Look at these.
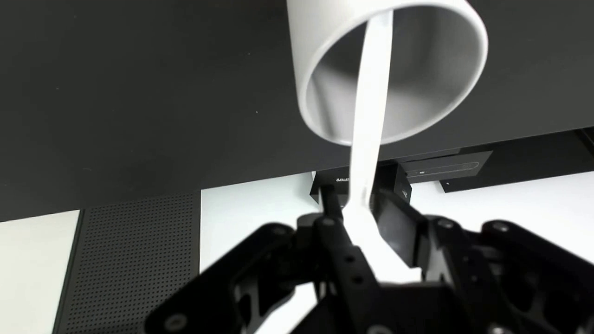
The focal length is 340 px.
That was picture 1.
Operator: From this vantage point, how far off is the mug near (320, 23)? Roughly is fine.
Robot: Approximately 0.14 m.
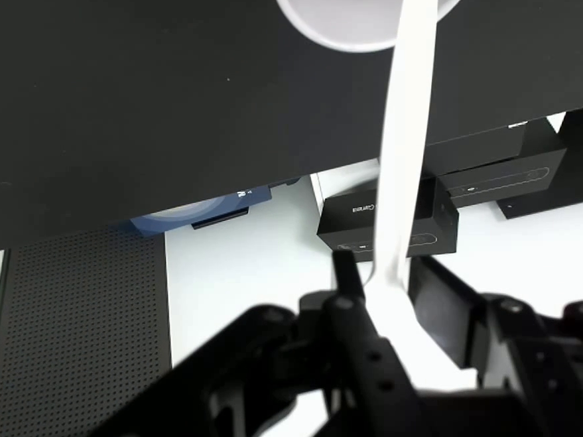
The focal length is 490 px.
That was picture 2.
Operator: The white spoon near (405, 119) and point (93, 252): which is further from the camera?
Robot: Point (93, 252) is further.
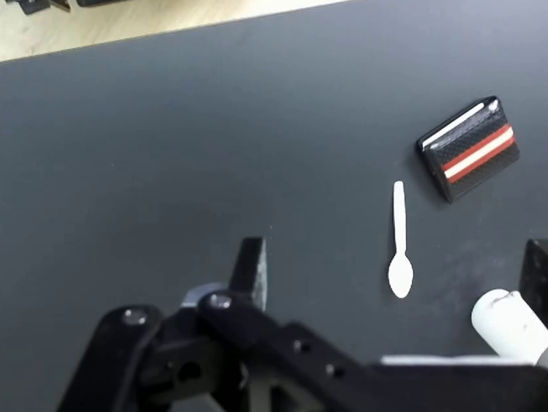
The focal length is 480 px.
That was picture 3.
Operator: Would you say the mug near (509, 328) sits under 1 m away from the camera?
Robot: yes
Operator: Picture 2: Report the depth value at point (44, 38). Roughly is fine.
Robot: About 0.32 m from the camera.
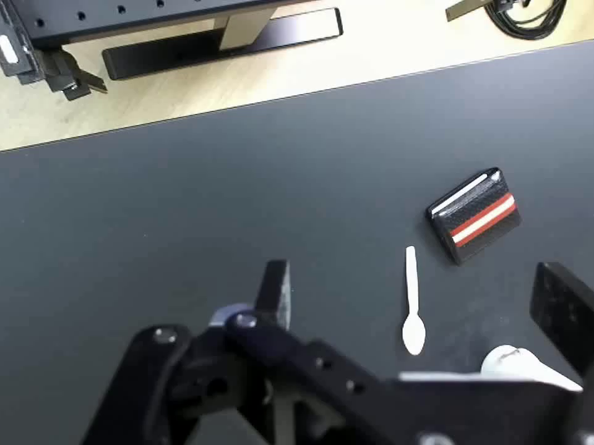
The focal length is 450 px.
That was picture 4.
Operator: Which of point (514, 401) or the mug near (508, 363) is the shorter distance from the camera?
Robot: It looks like point (514, 401) is nearer.
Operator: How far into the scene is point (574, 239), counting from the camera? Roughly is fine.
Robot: It's roughly 0.63 m from the lens.
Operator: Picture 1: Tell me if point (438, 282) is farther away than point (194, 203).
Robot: no
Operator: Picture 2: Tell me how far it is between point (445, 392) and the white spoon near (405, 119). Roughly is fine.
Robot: Approximately 0.10 m.
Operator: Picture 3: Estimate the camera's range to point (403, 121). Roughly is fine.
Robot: Maybe 0.55 m.
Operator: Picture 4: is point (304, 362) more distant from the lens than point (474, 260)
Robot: no
